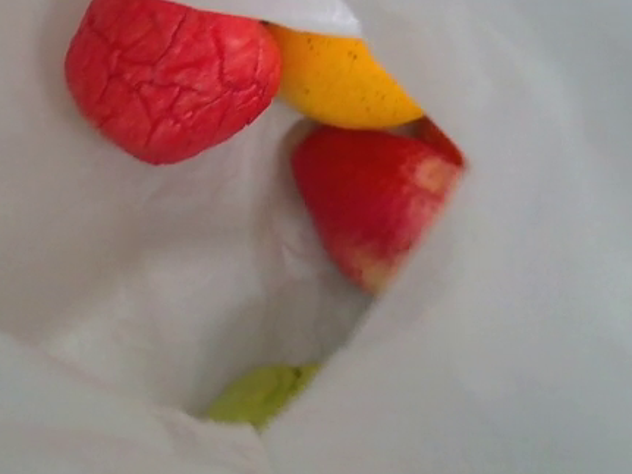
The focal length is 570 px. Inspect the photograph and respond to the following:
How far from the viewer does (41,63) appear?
18.5cm

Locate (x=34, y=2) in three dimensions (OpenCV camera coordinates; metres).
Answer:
(-0.098, -0.082, 0.187)

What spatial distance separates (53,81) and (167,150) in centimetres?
5.5

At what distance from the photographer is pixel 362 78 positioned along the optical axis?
0.20m

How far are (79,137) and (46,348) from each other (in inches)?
2.82

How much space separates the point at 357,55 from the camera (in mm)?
194

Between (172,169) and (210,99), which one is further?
(172,169)

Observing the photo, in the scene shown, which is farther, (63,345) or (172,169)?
(172,169)

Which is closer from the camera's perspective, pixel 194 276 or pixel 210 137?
pixel 210 137

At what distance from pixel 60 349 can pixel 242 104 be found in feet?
0.32

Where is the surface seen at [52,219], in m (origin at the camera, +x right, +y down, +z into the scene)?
(-0.087, -0.006, 0.180)

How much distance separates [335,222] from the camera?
215 millimetres

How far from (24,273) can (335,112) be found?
0.12m

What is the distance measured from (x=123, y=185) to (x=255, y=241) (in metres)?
0.05

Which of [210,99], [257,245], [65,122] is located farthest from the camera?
[257,245]

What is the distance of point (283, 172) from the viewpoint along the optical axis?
0.733 feet

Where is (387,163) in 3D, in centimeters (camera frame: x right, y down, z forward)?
(2.6, -2.7, 21.3)

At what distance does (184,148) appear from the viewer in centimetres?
17.2

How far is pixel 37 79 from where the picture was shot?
184 mm

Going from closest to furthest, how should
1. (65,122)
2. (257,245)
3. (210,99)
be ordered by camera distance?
(210,99) → (65,122) → (257,245)

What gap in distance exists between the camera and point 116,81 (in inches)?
6.24

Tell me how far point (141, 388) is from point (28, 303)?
4.6 centimetres

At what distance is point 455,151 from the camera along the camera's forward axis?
23.5 cm
